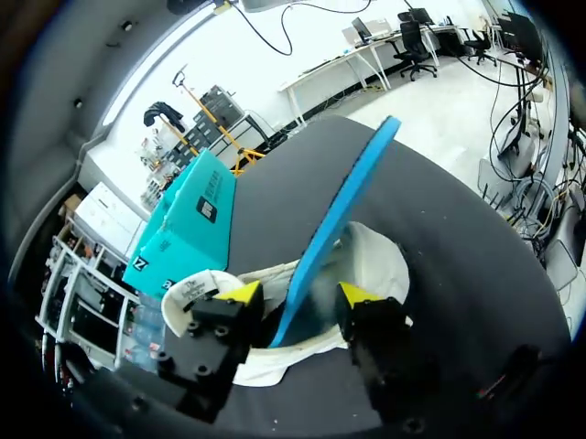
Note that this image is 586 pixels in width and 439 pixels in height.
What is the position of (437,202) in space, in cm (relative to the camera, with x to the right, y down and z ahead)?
(17.9, -1.7, 19.9)

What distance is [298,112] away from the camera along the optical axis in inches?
105.23

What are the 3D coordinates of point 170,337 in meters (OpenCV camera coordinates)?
(-0.314, 0.305, 0.329)

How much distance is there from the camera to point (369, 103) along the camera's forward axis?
2.178 m

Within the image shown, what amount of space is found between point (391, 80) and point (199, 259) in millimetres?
3593

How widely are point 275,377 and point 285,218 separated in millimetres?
265

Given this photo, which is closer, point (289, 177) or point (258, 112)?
point (289, 177)

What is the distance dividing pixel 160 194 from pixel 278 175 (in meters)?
3.338

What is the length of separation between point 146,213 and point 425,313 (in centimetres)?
371.7

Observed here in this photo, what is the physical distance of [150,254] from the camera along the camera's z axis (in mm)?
291

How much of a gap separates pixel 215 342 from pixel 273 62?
3140mm

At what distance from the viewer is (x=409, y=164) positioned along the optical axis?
262 millimetres

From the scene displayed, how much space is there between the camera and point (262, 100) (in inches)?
99.35

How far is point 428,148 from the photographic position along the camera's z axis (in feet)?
3.913

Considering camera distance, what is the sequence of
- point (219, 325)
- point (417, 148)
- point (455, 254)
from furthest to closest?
point (417, 148) > point (455, 254) > point (219, 325)

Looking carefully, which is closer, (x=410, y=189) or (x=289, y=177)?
(x=410, y=189)

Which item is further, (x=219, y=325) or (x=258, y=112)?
(x=258, y=112)

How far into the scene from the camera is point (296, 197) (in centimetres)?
37.6

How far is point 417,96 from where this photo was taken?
168.2cm

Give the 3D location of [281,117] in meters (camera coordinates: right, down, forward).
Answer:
(-0.245, -1.565, 2.794)

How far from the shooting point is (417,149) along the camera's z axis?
1.254m

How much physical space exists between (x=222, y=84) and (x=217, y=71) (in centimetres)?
23.2

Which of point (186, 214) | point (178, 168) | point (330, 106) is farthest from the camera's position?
point (330, 106)
